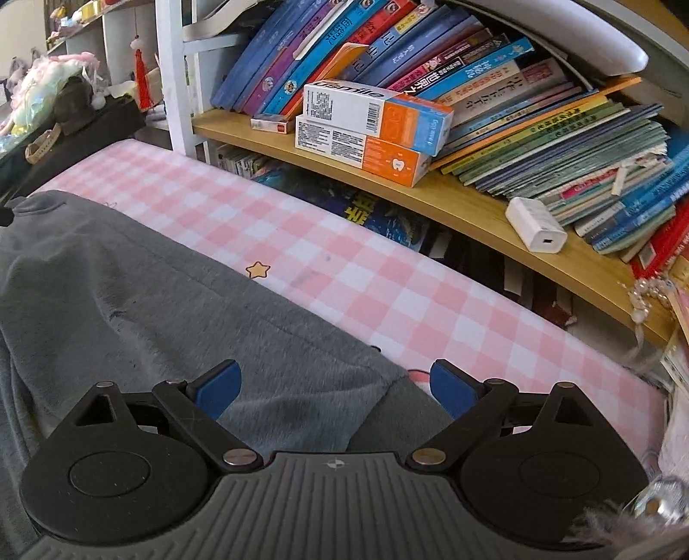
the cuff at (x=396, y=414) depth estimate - 6.7 inches.
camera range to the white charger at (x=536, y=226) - 9.2 inches.
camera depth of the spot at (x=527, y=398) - 3.0 inches.
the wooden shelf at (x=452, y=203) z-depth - 11.3 inches.
